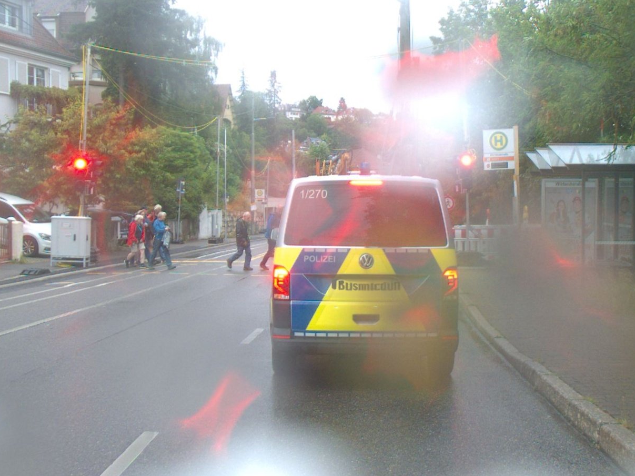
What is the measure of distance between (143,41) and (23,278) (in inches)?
1100

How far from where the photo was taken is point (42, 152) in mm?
29806

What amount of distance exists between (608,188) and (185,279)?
1013cm

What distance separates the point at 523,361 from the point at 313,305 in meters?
2.49

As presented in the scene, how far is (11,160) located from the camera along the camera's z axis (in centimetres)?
2977

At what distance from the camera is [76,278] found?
21.0 meters

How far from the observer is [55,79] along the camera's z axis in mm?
41739

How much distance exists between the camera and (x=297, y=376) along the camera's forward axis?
7958 mm

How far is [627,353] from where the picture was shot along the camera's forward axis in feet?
30.0

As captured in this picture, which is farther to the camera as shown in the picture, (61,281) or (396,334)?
(61,281)

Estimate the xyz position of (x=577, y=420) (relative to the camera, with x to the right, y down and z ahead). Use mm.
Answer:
(2018, 1350, 6540)

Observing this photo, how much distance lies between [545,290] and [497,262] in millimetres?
7965

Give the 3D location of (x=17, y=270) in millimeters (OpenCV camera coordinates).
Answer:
(-7780, 785, 22352)

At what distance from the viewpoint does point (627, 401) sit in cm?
659

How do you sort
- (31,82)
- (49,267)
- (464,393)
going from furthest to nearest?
(31,82)
(49,267)
(464,393)

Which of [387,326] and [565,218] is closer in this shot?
[387,326]

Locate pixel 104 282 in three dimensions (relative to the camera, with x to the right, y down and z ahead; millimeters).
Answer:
(-4778, 957, 19337)

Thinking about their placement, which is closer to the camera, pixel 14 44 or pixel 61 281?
pixel 61 281

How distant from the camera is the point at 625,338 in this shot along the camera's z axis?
10165mm

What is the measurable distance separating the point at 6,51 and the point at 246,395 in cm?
3454

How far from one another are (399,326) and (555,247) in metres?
12.9

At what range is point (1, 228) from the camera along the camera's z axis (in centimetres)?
2338

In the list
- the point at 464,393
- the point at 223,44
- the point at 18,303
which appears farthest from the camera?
the point at 223,44
